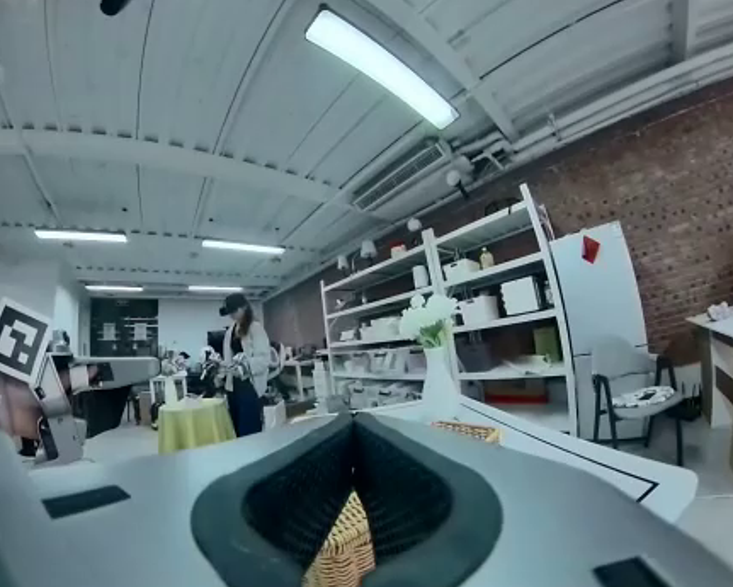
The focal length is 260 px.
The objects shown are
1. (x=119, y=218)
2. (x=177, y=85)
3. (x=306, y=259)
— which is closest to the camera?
(x=177, y=85)

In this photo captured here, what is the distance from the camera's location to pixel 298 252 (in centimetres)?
484.7

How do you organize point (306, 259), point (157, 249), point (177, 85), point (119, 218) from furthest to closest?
point (306, 259), point (157, 249), point (119, 218), point (177, 85)

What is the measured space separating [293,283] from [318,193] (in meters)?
3.13

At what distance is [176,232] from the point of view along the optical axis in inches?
130.50

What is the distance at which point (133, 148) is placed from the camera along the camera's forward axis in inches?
62.68

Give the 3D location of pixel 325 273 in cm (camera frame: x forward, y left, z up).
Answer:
(503.4, 81.1, 40.6)

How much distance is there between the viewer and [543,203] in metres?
2.21

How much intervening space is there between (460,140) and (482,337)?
214.5 cm

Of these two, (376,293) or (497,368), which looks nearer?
(497,368)

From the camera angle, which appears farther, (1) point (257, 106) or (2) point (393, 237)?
(2) point (393, 237)

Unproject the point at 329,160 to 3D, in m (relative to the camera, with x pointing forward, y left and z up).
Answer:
(2.560, 0.396, 1.439)

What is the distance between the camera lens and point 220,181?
98.51 inches

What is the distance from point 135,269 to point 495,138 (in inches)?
255.24

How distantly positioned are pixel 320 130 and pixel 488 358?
253.8 centimetres

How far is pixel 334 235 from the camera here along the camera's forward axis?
449.0cm

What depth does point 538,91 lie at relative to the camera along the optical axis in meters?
1.75

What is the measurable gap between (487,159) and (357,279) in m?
2.15

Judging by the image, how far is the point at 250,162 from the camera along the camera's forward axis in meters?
2.34

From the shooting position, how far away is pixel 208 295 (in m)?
5.33

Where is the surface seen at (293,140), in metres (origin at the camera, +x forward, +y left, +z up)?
(2.169, 0.690, 1.469)

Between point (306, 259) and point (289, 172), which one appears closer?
point (289, 172)

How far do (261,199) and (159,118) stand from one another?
1590 mm
